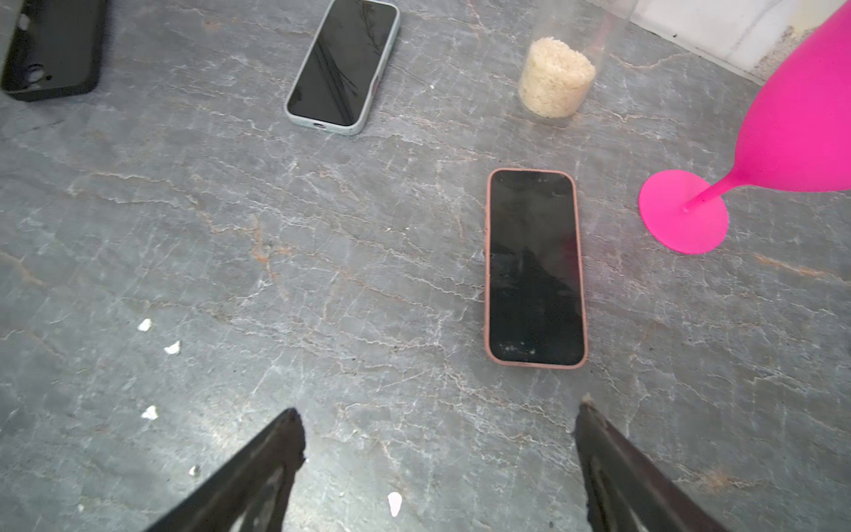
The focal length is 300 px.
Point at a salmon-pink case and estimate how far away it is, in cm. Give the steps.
Pixel: (534, 267)
Edges: (536, 170), (536, 366)
Apparent size = 366 − 170 = 196 px
Physical size ≈ 14.9 cm
Distance from the camera = focal length × physical size ÷ apparent size = 300 × 14.9 ÷ 196 = 22.8 cm
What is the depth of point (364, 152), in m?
0.274
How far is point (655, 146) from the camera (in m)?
0.281
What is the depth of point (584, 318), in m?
0.222
